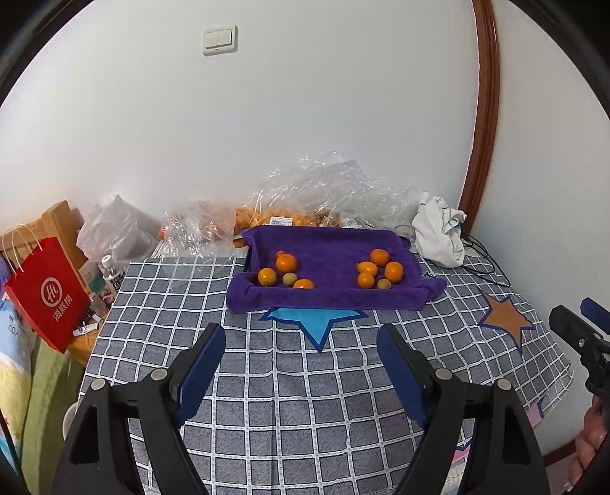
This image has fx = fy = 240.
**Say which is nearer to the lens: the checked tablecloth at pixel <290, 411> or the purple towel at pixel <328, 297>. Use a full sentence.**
Between the checked tablecloth at pixel <290, 411> and the purple towel at pixel <328, 297>, the one more in the foreground is the checked tablecloth.

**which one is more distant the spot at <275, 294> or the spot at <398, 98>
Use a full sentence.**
Comparing the spot at <398, 98> and the spot at <275, 294>, the more distant object is the spot at <398, 98>.

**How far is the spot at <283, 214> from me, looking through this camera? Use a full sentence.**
The z-distance from the camera to the spot at <283, 214> is 580mm.

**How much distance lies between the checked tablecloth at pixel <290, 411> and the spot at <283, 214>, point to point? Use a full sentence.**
Between the checked tablecloth at pixel <290, 411> and the spot at <283, 214>, the distance is 454mm.

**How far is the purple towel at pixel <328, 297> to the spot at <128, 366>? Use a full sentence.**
As the crow flies, the purple towel at pixel <328, 297> to the spot at <128, 366> is 342mm.

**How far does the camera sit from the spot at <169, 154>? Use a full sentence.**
The distance from the camera to the spot at <169, 154> comes out to 524mm.

